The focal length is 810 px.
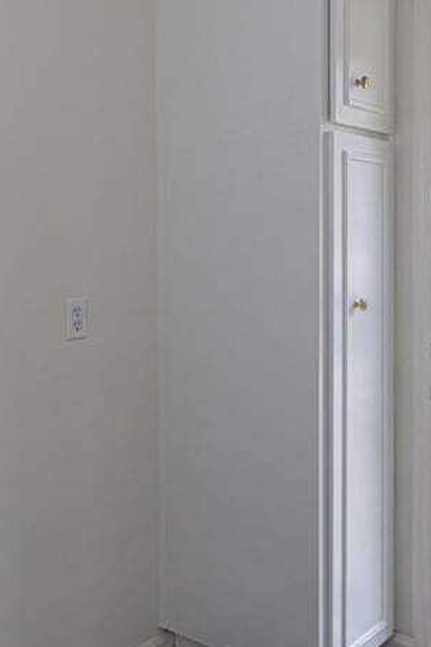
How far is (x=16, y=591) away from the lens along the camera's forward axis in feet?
7.22

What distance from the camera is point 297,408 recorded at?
2276 millimetres

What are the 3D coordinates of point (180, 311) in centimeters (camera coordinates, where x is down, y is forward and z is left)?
(-4, 255, 11)

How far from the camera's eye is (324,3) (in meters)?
2.15

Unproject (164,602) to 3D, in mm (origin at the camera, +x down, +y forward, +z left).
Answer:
(902, 2641, 162)

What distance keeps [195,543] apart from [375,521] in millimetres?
564

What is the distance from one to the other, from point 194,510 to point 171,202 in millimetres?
972

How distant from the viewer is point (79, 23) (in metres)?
2.29

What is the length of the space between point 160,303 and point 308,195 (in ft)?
2.14

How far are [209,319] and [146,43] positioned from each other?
89 centimetres

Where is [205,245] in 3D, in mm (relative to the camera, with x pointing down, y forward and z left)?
(-241, 2458, 29)

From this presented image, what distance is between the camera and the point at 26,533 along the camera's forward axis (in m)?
2.22

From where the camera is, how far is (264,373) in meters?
2.34

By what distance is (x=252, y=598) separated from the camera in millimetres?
2421

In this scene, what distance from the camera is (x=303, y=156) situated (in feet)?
7.25

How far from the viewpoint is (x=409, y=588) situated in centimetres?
257

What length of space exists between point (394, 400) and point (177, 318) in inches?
29.3

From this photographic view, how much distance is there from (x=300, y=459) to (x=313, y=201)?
0.73 m
